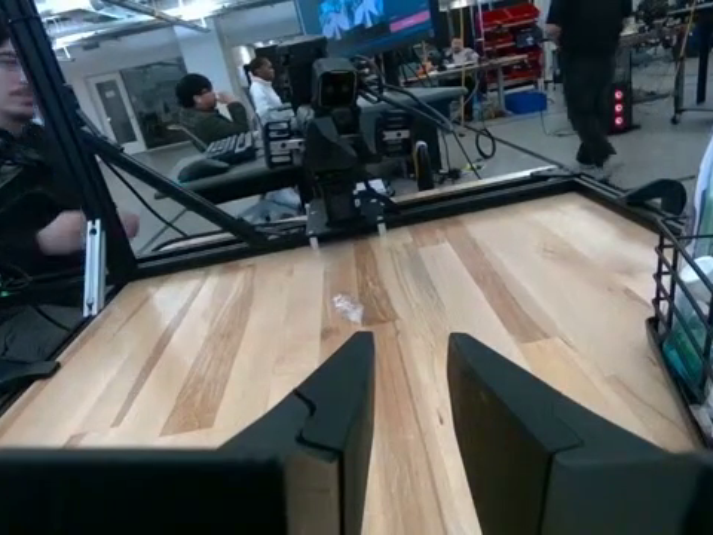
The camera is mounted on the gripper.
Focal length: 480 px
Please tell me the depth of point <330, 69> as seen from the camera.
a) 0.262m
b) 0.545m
b
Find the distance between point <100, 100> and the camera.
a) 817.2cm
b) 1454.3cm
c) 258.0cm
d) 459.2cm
d
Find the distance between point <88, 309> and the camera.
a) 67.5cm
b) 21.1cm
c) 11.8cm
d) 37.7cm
a
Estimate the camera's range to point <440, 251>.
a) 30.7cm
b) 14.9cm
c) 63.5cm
c
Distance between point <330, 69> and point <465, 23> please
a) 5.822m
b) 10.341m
a
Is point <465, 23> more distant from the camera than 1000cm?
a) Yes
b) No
b
